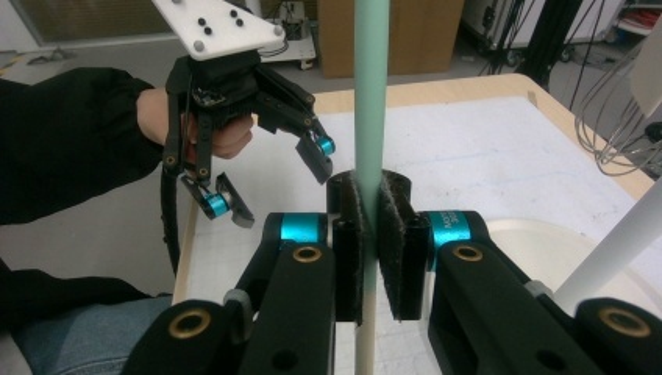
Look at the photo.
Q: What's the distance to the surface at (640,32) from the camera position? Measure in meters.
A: 2.032
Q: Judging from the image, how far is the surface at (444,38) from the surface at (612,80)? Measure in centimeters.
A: 98.9
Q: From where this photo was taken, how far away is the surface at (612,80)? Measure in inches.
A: 74.3
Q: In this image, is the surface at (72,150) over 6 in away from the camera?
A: Yes.
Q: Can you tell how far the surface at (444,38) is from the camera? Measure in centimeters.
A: 183.4
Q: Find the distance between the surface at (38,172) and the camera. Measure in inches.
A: 11.8
